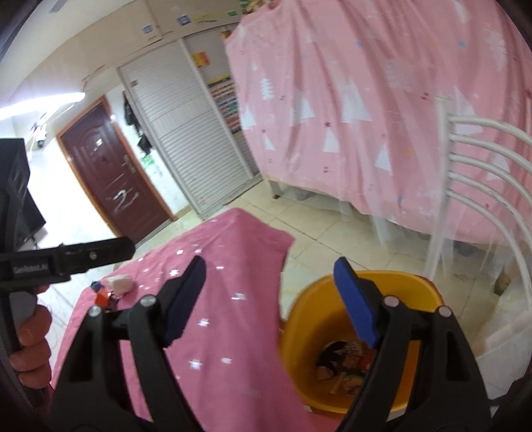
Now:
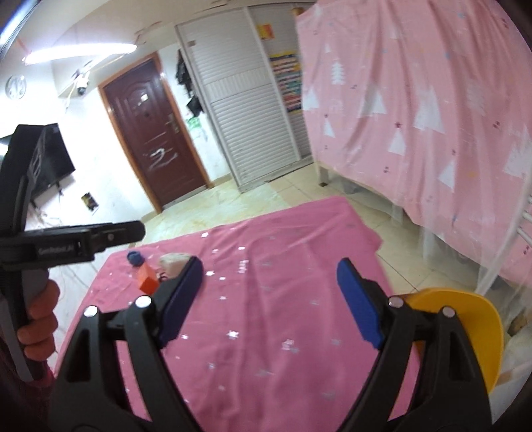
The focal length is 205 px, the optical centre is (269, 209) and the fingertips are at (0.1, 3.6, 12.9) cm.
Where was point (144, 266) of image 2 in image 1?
[100, 290]
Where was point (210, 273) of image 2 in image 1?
[142, 287]
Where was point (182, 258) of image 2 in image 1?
[120, 277]
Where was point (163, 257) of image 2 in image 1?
[109, 279]
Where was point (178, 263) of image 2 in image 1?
[118, 280]
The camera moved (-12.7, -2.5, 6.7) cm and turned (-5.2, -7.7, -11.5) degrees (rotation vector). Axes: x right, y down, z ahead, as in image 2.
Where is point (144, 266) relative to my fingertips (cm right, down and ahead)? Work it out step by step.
Same point in image 1: (100, 290)
Lens distortion: too large to triangulate
Depth by eye ≈ 28.0 cm
Right of the camera ≈ -20.6 cm
Down from the camera ≈ 9.3 cm
Offset = (right, down, depth) - fingertips = (-20.6, 9.3, 28.0) - (0.1, 3.6, 12.9) = (-20.7, 5.7, 15.1) cm
Would the fingertips close on that exact spot? no
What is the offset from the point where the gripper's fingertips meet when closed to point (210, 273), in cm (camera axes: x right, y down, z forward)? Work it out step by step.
Same point in image 1: (142, 287)
Lens distortion: too large to triangulate
Depth by eye ≈ 27.3 cm
Right of the camera ≈ -8.5 cm
Down from the camera ≈ 9.1 cm
Offset = (right, down, depth) - fingertips = (-8.5, 9.1, 27.3) - (0.1, 3.6, 12.9) = (-8.6, 5.5, 14.4) cm
Would the fingertips close on that exact spot? no
